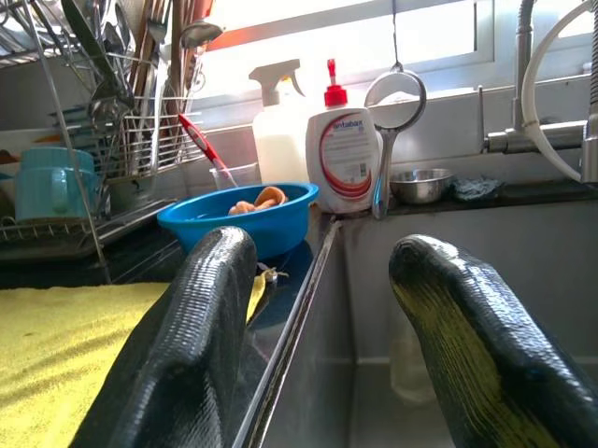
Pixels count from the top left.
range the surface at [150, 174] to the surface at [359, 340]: 35.8 cm
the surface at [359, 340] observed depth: 53.6 cm
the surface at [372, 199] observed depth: 49.0 cm
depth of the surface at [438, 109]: 50.3 cm
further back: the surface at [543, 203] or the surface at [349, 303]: the surface at [349, 303]
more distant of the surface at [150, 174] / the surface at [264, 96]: the surface at [264, 96]
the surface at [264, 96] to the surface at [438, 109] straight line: 23.8 cm
